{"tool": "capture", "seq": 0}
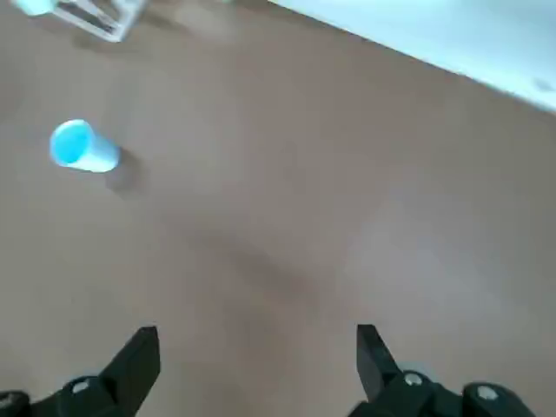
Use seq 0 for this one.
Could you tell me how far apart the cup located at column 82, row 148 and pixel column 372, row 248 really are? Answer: 0.512 m
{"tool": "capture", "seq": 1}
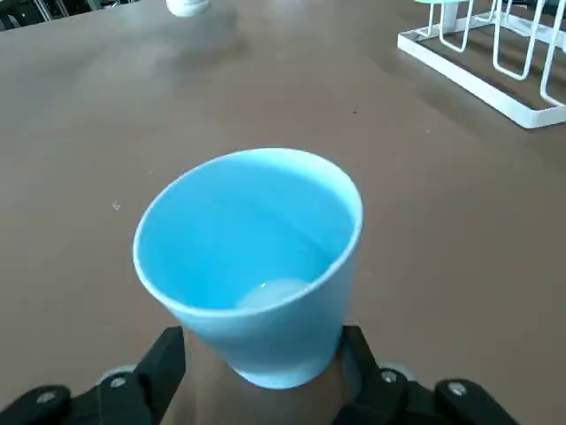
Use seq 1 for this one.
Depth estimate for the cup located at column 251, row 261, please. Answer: 0.164 m
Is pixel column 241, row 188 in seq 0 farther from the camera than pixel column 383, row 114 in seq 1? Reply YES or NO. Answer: YES
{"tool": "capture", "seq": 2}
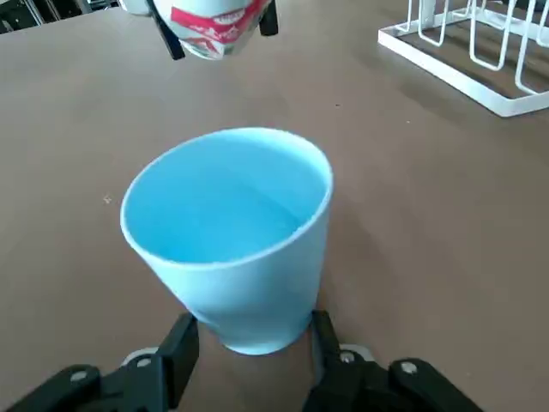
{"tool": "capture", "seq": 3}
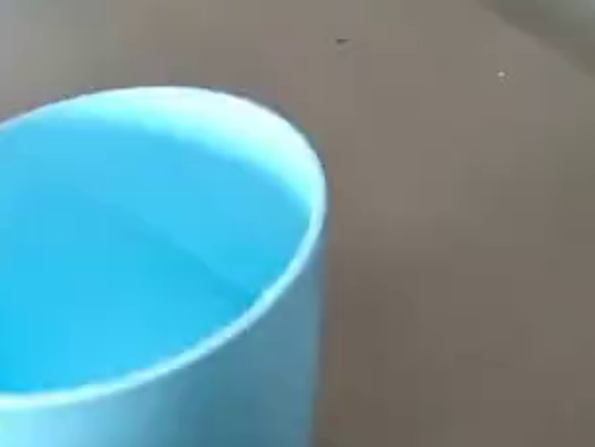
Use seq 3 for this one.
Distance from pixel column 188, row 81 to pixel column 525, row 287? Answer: 0.170 m
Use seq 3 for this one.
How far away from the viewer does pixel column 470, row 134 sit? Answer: 0.269 m
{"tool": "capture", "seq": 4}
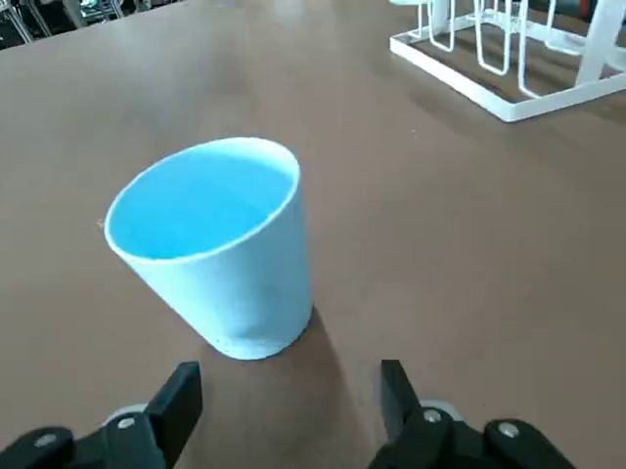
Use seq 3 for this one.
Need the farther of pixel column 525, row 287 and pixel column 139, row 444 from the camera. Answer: pixel column 525, row 287
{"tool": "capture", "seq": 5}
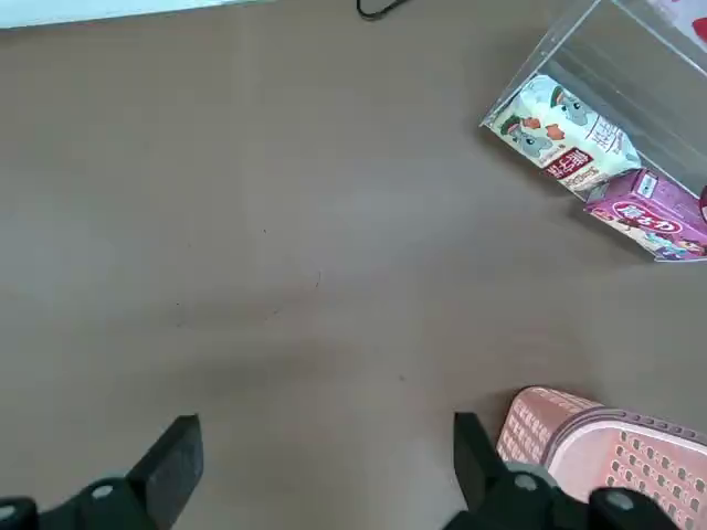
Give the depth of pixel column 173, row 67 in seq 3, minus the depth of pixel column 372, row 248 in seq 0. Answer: -0.165 m
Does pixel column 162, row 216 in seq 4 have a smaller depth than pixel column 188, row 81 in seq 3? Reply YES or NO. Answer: YES
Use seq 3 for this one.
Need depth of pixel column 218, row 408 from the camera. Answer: 0.106 m
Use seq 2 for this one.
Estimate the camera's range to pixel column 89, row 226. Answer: 0.247 m
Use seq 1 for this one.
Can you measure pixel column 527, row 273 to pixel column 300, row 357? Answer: 0.131 m
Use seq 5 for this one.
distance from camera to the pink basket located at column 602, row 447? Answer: 0.600 m
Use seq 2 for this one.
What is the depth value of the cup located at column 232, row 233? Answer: 0.153 m
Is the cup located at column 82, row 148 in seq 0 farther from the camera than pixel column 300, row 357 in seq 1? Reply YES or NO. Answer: YES
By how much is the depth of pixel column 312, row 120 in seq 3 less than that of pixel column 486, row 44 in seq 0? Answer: 0.220 m
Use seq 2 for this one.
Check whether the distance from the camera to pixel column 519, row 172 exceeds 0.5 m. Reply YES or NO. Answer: NO
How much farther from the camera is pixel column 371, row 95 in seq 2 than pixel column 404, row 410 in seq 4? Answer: 0.214 m
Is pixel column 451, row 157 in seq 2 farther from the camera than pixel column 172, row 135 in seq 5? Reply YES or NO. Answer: NO
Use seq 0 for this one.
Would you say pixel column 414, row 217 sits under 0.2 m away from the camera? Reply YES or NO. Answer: NO
